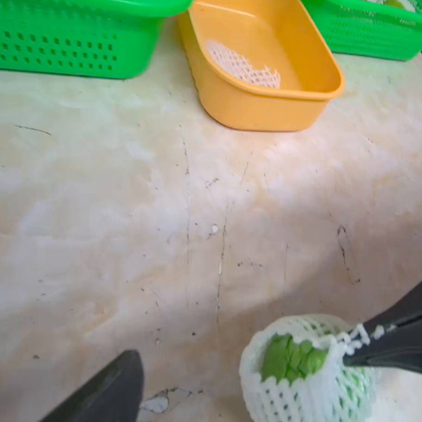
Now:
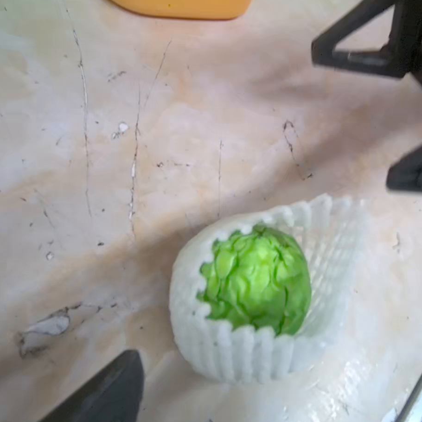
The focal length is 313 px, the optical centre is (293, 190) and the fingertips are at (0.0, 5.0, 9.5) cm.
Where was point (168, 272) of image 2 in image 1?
[241, 364]
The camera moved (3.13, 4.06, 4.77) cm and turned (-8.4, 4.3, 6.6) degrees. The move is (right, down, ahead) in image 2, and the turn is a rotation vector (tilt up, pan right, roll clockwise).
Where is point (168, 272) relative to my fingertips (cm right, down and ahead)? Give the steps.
In image 1: (241, 364)
Lens distortion: small
Without the rotation = (241, 364) rotated by (8.4, -4.3, -6.6) degrees = (238, 316)
Disparity in x = 238 - 168 = 70 px
Pixels from centre = 238 - 293 = -55 px
Depth = (focal length * move right - pixels from centre * move ahead) / disparity = (313 * 3.13 - (-55) * 4.77) / 70 = (979.69 - (-262.35)) / 70 = 1242.04 / 70 = 17.7 cm
Right of the camera: about -7.1 cm
Down from the camera: about 4.4 cm
From the fingertips = (right, down, depth) - fingertips = (-7.1, 4.4, 17.7) - (0.0, 5.0, 9.5) = (-7.1, -0.6, 8.2) cm
If I closed now, would that point be between the fingertips? no
